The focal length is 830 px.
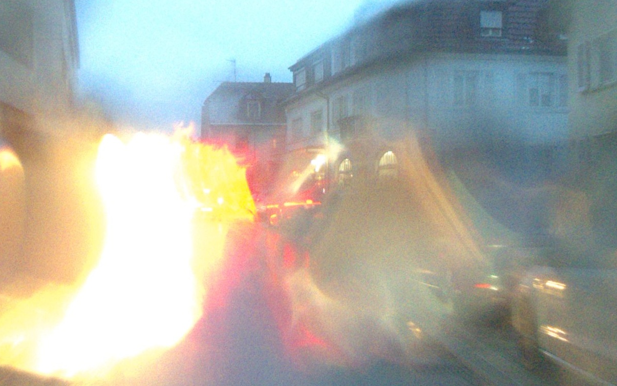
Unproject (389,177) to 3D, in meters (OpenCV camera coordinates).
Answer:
(4.11, -0.75, 42.31)

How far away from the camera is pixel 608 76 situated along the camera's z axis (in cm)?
2273

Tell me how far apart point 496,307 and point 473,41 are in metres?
30.5

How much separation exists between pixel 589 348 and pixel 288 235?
75.9 feet

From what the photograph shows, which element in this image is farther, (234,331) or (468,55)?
(468,55)

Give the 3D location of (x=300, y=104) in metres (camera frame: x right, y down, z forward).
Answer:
(-0.56, -5.62, 55.07)

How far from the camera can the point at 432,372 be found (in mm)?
7179

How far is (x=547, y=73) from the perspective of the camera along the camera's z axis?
39.5 meters

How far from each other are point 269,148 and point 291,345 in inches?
2448

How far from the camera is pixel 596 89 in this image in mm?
22517

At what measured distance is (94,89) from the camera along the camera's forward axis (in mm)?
62698

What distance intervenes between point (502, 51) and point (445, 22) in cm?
283

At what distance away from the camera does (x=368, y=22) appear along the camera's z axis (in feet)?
138

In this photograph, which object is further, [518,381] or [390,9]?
[390,9]

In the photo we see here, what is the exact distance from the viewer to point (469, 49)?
38.2 m

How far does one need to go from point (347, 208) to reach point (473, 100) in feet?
66.5

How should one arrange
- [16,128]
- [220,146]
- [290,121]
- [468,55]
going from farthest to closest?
[220,146]
[290,121]
[468,55]
[16,128]

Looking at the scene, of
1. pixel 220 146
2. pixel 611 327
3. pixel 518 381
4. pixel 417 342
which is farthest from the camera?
pixel 220 146

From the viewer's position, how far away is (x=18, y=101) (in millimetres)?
22328

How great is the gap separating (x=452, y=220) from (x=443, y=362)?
2.20m

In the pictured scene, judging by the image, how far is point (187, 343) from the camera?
26.0 ft

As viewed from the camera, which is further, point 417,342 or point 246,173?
point 246,173

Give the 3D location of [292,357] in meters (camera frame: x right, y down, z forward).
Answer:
(-0.15, 1.43, 7.56)
